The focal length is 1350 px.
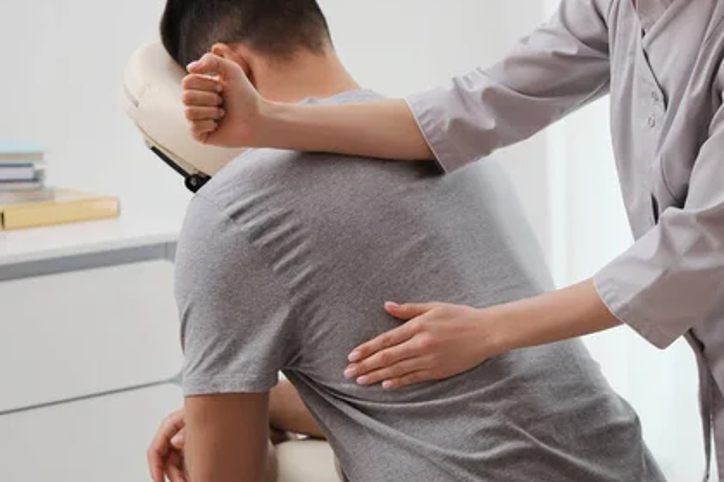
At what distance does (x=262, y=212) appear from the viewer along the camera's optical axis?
1316 mm

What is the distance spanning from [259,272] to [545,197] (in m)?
2.17

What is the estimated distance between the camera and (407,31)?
130 inches

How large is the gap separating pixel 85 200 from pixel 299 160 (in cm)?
129

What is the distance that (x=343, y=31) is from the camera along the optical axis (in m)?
3.19

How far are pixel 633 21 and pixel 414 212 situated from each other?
0.29 meters

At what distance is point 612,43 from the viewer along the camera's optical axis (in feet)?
4.57

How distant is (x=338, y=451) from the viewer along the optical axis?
1409 mm

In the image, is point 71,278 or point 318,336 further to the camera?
point 71,278

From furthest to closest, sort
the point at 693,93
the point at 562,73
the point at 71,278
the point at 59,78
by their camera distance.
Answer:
the point at 59,78 → the point at 71,278 → the point at 562,73 → the point at 693,93

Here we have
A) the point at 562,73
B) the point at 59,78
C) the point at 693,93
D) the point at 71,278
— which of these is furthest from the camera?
the point at 59,78

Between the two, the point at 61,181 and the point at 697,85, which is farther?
the point at 61,181

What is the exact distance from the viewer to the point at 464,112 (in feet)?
4.80

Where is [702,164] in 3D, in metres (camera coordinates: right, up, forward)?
(0.30, 0.07, 1.18)

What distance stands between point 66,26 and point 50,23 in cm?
3

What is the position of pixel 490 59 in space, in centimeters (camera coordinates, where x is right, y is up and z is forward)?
(33, 47, 345)

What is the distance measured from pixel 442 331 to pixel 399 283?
8 centimetres

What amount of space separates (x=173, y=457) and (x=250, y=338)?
0.37 metres

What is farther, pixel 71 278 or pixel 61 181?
pixel 61 181

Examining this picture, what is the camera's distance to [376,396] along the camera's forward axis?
1.35 m

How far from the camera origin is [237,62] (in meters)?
1.52

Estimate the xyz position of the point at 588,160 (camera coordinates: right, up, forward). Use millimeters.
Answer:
(531, 188, 3133)

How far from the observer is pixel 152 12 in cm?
291
